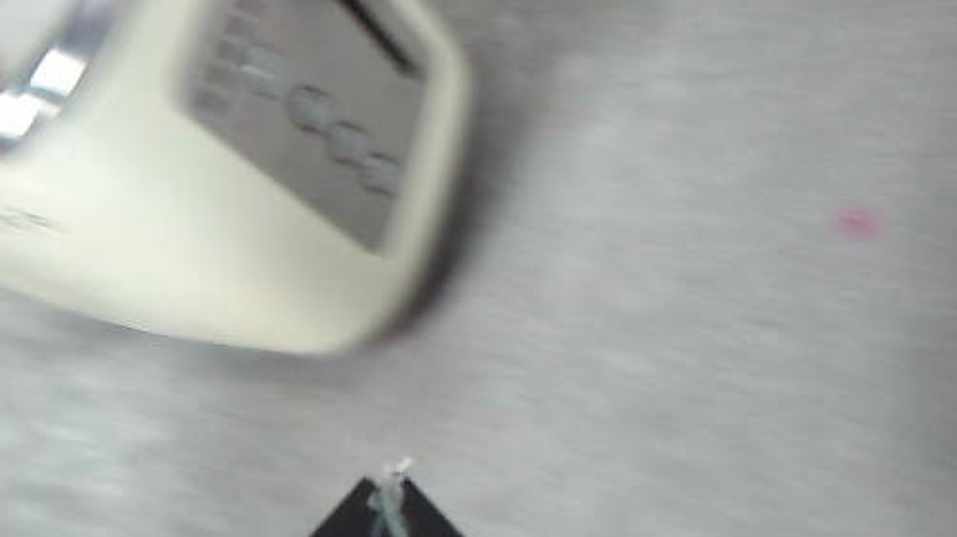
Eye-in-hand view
Q1. Can you confirm the jaws are lined up with the toaster at (x=182, y=143) to within 4 centimeters? Return a boolean.
A1. False

Q2. Approach-axis distance from fingertips to the toaster at (x=182, y=143), please. Report lengths in cm. Tell me briefly.
A2. Looking down the gripper's axis, the fingertips are behind the toaster at (x=182, y=143) by 12 centimeters.

